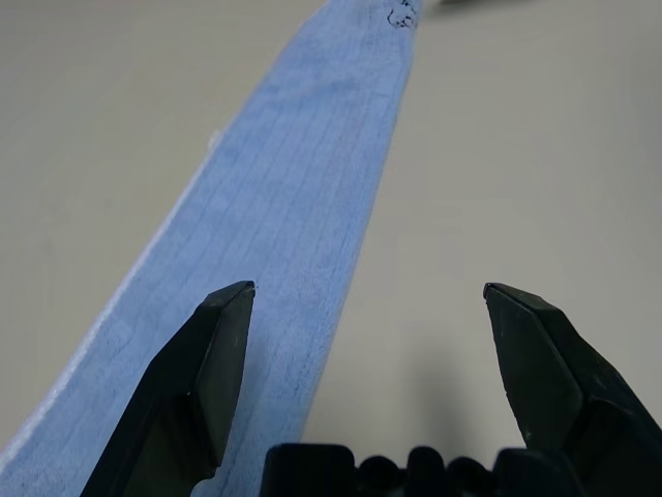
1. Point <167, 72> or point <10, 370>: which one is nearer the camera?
Point <10, 370>
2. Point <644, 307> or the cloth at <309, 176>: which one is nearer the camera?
Point <644, 307>
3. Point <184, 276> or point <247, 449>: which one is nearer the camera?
Point <247, 449>
